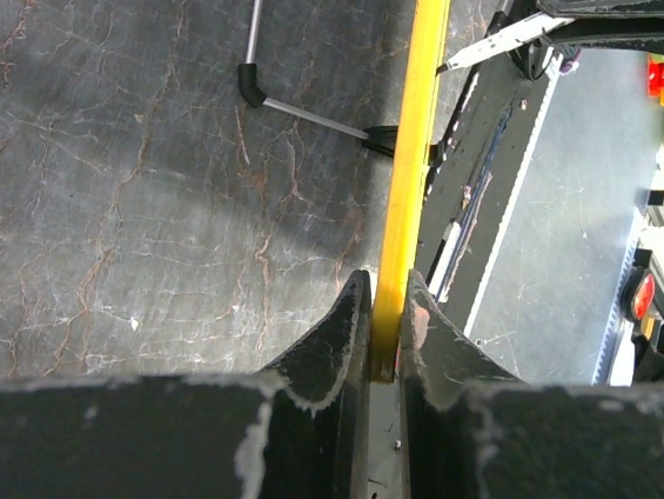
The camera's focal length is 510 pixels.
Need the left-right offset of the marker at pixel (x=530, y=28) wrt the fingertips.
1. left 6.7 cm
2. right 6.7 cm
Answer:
2.
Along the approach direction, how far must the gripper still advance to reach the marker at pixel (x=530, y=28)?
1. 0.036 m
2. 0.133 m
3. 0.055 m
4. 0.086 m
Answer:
2.
